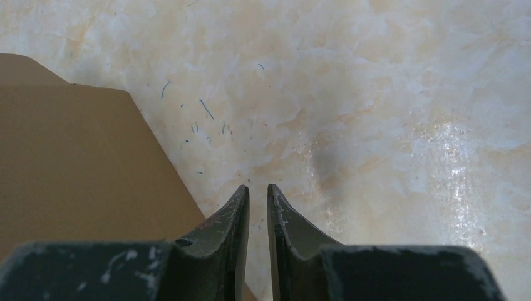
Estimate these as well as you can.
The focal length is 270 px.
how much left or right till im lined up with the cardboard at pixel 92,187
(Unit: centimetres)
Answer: Left: 11 centimetres
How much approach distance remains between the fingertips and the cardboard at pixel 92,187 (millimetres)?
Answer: 19 millimetres
